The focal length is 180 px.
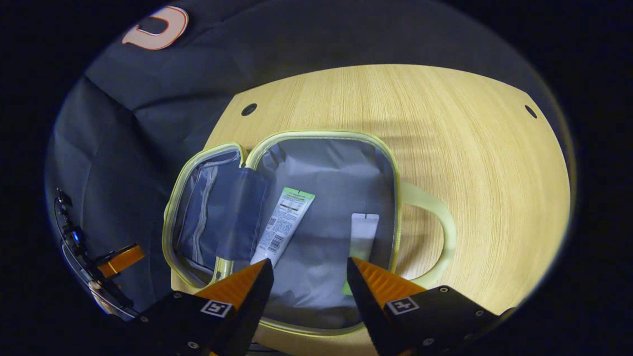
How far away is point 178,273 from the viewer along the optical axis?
0.682 feet

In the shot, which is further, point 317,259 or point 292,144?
point 292,144

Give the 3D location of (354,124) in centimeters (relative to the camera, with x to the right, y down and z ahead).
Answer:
(7.0, -11.1, 31.2)

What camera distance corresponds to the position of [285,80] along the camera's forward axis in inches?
17.70

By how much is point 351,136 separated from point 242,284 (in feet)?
0.700

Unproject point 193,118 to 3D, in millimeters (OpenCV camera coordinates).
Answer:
(-453, -261, 520)

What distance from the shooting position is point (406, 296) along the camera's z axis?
0.238 ft

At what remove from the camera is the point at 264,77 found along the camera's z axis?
439mm

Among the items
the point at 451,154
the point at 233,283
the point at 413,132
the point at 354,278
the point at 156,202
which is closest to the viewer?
the point at 233,283

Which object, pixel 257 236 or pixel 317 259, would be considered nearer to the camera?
pixel 317 259

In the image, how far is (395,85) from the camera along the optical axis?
319mm

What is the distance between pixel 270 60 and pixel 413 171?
1.474 feet

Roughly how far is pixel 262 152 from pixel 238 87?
0.387 metres

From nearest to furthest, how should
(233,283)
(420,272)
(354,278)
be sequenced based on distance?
1. (233,283)
2. (354,278)
3. (420,272)

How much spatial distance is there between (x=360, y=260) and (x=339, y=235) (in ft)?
0.303

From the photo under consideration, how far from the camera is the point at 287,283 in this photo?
0.220 m

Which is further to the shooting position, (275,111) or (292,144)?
(275,111)

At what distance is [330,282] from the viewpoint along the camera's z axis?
20.3cm

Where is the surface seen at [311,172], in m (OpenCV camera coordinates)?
(-0.008, -0.011, 0.289)

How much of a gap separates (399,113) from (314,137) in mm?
179

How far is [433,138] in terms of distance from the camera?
0.249 m

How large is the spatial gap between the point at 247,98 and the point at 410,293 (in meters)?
0.608

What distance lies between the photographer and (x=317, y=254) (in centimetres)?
22.9
